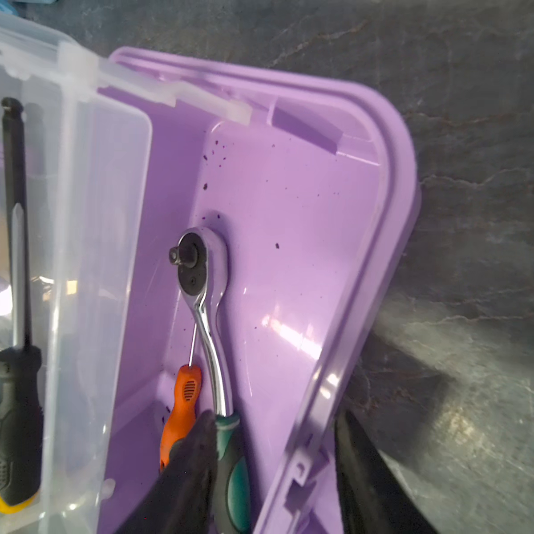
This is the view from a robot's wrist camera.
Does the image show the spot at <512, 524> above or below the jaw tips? below
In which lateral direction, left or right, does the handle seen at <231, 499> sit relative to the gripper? left
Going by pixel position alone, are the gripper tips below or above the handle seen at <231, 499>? above
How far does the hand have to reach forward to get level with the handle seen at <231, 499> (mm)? 32
